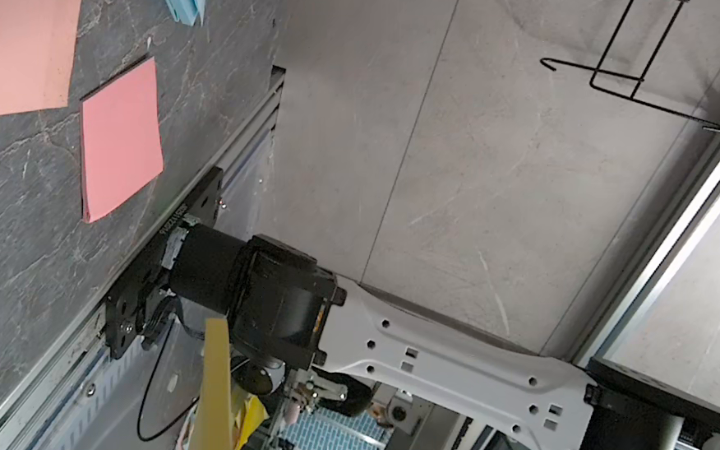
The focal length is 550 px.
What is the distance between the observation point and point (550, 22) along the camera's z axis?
625 millimetres

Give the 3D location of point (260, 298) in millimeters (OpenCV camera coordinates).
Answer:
(-78, 52, 421)

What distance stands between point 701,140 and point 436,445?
18.30 inches

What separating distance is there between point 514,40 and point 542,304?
33.0 cm

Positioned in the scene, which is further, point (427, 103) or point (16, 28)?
point (427, 103)

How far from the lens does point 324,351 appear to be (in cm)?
42.5

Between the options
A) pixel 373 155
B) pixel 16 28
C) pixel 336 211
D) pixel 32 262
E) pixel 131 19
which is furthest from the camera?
pixel 336 211

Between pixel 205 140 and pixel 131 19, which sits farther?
pixel 205 140

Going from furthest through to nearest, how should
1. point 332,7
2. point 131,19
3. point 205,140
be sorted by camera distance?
1. point 332,7
2. point 205,140
3. point 131,19

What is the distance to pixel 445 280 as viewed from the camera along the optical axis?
81.6cm

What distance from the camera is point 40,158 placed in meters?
0.239

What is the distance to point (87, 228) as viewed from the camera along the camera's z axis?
1.011 feet

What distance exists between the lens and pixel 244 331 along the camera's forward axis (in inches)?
16.75

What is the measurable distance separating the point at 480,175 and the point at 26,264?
567 millimetres

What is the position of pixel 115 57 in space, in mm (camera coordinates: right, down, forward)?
(-135, -87, 281)

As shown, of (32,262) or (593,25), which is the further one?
(593,25)

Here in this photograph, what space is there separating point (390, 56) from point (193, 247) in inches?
13.82

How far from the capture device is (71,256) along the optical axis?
0.980 feet

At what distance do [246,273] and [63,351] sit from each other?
154mm

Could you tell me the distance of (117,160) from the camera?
0.307m

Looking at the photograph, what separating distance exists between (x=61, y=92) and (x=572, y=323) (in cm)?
72.1

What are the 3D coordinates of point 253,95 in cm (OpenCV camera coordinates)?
(-12.0, -13.6, 59.9)

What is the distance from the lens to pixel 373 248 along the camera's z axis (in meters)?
0.814
